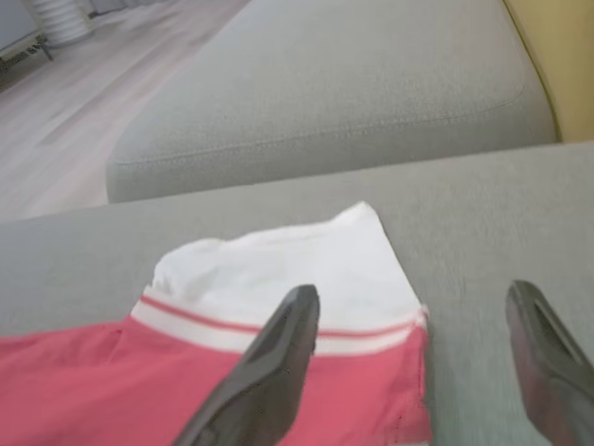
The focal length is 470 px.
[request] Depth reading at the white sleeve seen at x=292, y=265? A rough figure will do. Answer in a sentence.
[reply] Measured from the camera, the white sleeve seen at x=292, y=265 is 27 cm away.
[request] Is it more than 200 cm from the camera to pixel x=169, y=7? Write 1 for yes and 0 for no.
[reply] 1
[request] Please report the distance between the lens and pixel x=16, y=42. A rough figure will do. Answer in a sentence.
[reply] The distance between the camera and pixel x=16, y=42 comes out to 288 cm.
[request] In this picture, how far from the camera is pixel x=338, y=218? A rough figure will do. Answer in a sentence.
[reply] The estimated depth of pixel x=338, y=218 from the camera is 30 cm.
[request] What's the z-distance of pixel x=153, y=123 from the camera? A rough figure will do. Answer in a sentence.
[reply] In this image, the depth of pixel x=153, y=123 is roughly 65 cm.
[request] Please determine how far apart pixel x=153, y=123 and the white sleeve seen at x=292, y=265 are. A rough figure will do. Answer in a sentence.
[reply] The real-world distance between pixel x=153, y=123 and the white sleeve seen at x=292, y=265 is approximately 45 cm.
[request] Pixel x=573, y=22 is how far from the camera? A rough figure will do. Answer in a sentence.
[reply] Pixel x=573, y=22 has a depth from the camera of 42 cm.
